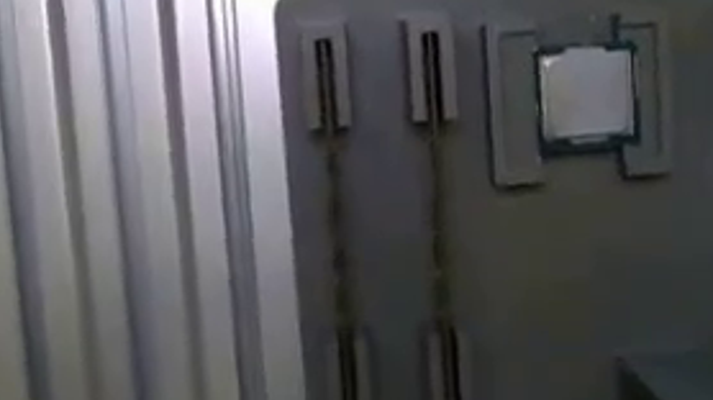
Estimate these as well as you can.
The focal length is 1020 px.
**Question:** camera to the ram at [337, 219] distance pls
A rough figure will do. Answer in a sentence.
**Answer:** The camera depth at the ram at [337, 219] is 14 inches.

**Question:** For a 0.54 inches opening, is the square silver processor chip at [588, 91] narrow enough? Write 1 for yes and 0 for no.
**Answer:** 0

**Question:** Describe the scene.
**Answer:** A dark grey surface has raised holders with computer parts sitting in them. Long, thin upright parts are held at their ends, and a silver-topped part rests between two brackets. A pale, ridged surface fills the left side.

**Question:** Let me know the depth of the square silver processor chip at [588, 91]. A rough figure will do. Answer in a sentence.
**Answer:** Seen from the camera, the square silver processor chip at [588, 91] lies at a depth of 14 inches.

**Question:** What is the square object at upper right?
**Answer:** It is a computer processor chip with a silver top.

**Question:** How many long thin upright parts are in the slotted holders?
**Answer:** There are two long thin parts in the slotted holders.

